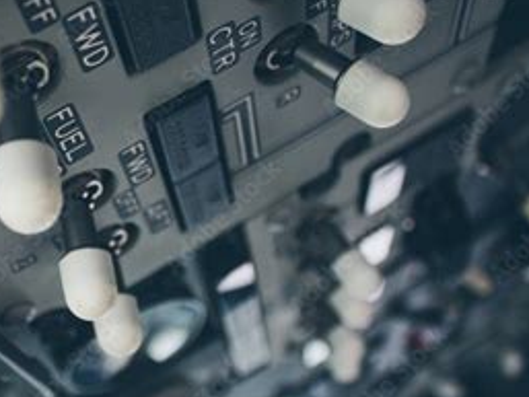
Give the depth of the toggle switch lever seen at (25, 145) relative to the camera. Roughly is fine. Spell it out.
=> Seventeen centimetres
